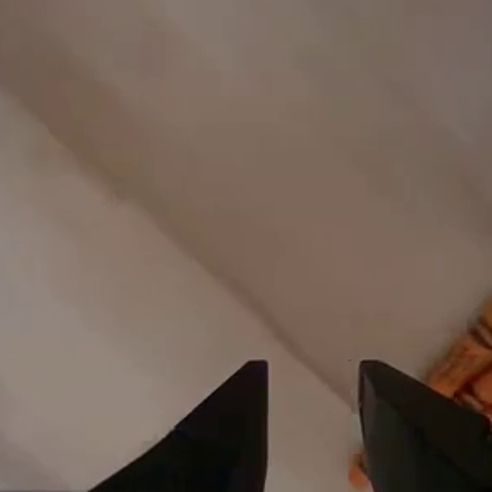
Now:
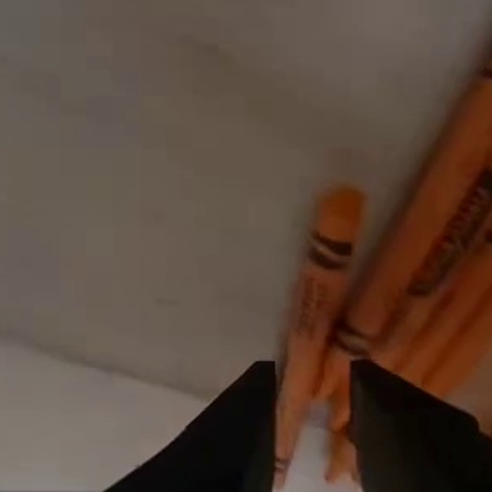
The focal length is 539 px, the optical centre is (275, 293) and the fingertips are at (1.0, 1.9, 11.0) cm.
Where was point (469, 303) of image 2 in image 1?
out of view
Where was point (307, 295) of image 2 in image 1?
[457, 358]
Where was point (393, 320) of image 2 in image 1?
out of view
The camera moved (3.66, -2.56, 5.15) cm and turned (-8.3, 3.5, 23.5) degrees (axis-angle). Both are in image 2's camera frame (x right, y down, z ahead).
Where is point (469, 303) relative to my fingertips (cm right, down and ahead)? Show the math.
In image 1: out of view, so can't triangulate
Depth by eye ~ 11.5 cm
Right of the camera = (x - centre x) * depth / focal length = (469 - 275) * 11.5 / 539 = 4.1 cm
Down from the camera = (y - centre y) * depth / focal length = (303 - 293) * 11.5 / 539 = 0.2 cm
Offset = (right, down, depth) - fingertips = (4.1, 0.2, 11.5) - (1.0, 1.9, 11.0) = (3.1, -1.7, 0.5) cm
Between the fingers? maybe
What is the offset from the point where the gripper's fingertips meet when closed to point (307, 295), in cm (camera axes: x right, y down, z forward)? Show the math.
In image 1: (457, 358)
Lens distortion: small
With the camera's turn undone = (457, 358) rotated by (8.3, -3.5, -23.5) degrees = (417, 211)
Disparity in x = 417 - 307 = 110 px
Pixels from centre = 417 - 275 = 142 px
Depth = (focal length * move right - pixels from centre * move ahead) / disparity = (539 * 3.66 - 142 * 5.15) / 110 = (1972.74 - 731.3) / 110 = 1241.44 / 110 = 11.3 cm
Right of the camera = (x - centre x) * depth / focal length = (307 - 275) * 11.3 / 539 = 0.7 cm
Down from the camera = (y - centre y) * depth / focal length = (295 - 293) * 11.3 / 539 = 0.0 cm
Offset = (right, down, depth) - fingertips = (0.7, 0.0, 11.3) - (1.0, 1.9, 11.0) = (-0.3, -1.9, 0.3) cm
Between the fingers? maybe
